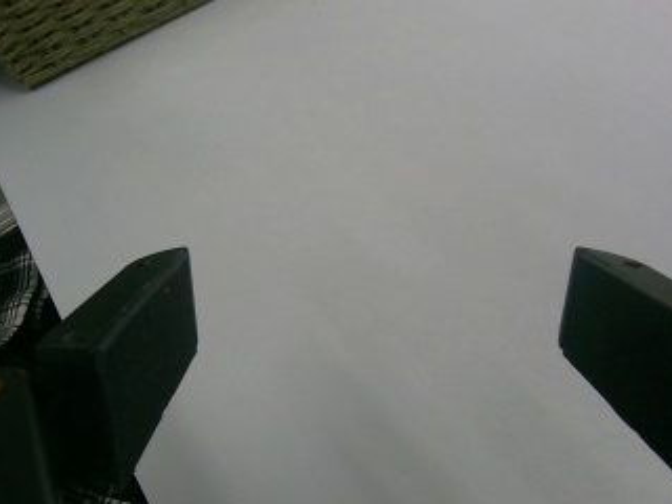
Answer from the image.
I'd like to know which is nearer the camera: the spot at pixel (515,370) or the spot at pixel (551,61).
spot at pixel (515,370)
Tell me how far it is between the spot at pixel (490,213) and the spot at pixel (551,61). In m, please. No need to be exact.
0.13
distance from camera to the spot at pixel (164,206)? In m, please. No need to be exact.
0.27
